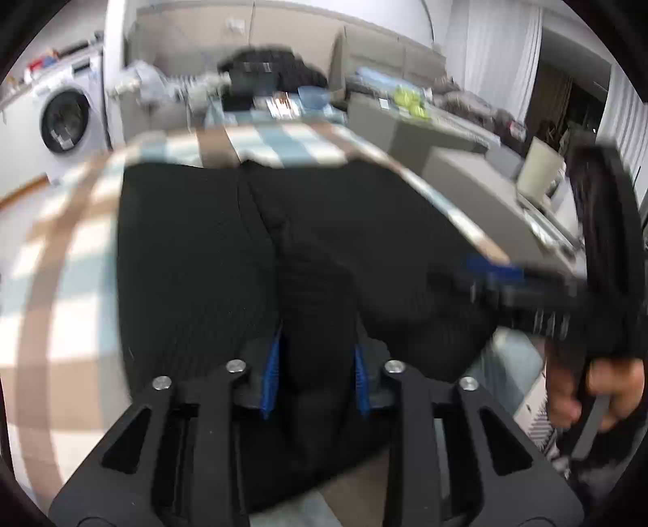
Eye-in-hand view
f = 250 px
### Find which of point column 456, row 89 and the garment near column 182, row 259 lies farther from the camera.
point column 456, row 89

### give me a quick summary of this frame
Two hand-held grippers are working on a black garment laid on a table with a checked cloth, in a room with a sofa and curtains.

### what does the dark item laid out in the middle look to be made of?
It looks like soft black fabric.

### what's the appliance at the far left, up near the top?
a white front-loading washing machine

